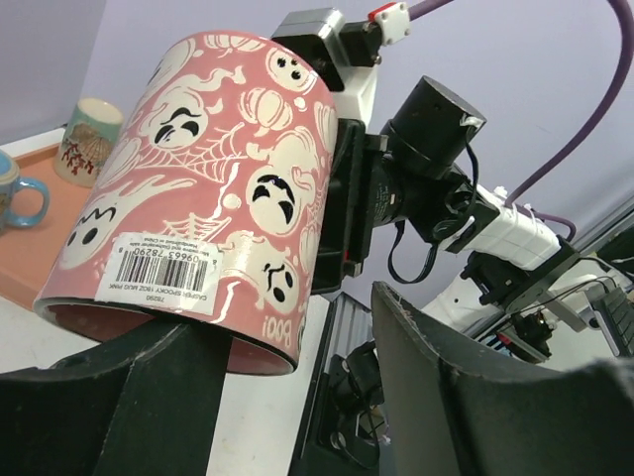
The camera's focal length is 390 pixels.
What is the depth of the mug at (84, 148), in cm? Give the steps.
Real size: about 15.6 cm
Endpoints: (70, 181), (105, 101)
Size in the image = sqrt((105 - 70)^2 + (181 - 101)^2) = 87 px
Distance = focal length * real size / size in the image = 390 * 15.6 / 87 = 69.9 cm
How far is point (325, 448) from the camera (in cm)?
61.7
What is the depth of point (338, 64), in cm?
21.9
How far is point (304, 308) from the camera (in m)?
0.138
